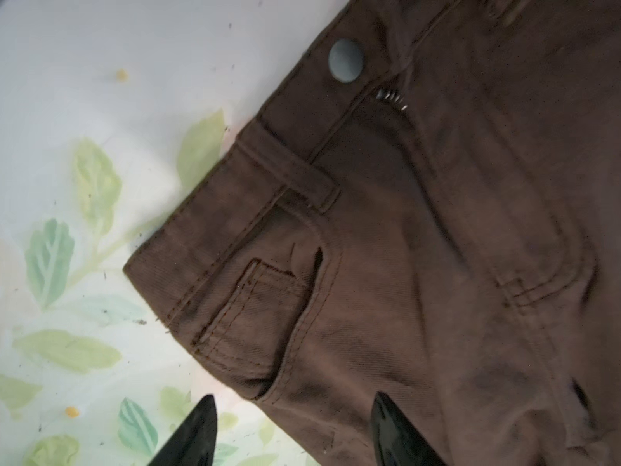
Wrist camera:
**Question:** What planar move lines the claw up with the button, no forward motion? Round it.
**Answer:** Right by 0.03m / up by 0.11m.

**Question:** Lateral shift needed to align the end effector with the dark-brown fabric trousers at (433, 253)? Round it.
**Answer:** Right by 0.08m.

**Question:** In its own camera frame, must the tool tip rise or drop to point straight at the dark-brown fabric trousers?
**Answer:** Up.

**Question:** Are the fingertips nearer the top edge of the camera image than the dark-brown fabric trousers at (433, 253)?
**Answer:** No.

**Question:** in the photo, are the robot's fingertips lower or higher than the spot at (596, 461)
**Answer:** Higher.

